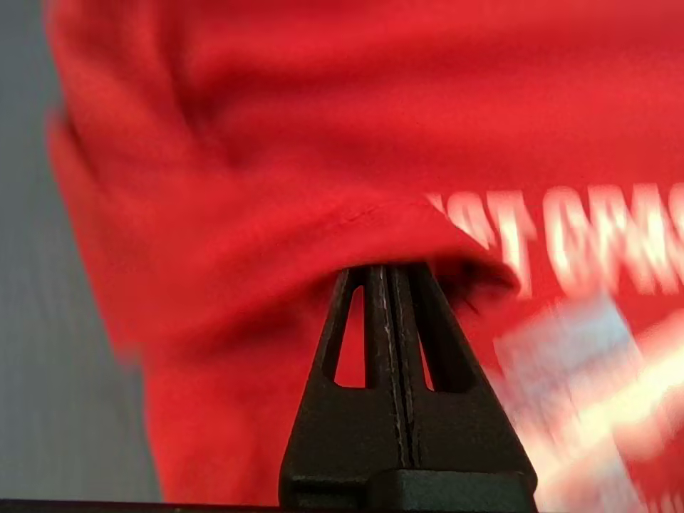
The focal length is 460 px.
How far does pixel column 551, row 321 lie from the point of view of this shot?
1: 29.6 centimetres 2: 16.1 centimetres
2
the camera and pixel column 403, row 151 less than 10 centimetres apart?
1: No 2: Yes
1
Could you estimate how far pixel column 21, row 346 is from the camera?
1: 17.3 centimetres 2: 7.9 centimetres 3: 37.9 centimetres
1
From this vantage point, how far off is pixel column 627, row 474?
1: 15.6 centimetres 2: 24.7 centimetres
1
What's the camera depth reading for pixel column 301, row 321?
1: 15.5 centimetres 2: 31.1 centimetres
1
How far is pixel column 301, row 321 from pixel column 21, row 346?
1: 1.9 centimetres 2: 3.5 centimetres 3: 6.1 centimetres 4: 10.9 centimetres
4
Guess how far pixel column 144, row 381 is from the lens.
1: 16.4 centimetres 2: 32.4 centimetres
1
